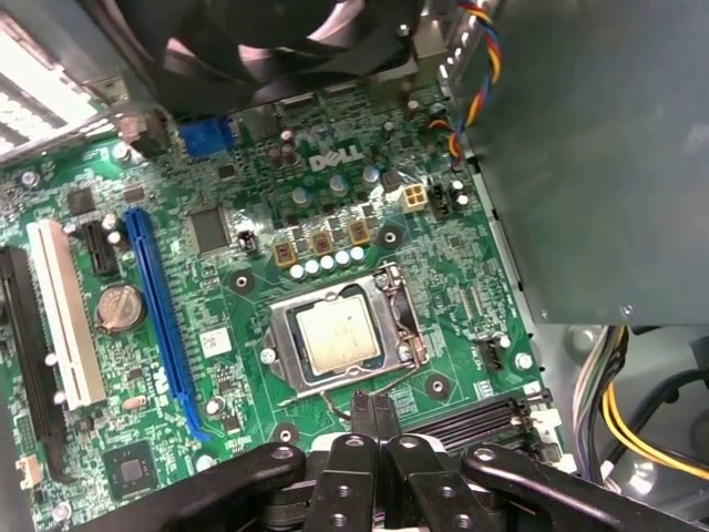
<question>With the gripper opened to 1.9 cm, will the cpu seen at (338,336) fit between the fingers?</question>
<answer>no</answer>
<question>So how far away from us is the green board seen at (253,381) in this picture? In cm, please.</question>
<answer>21</answer>
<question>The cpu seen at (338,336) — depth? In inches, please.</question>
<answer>8</answer>
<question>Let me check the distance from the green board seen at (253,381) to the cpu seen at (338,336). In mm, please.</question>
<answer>46</answer>
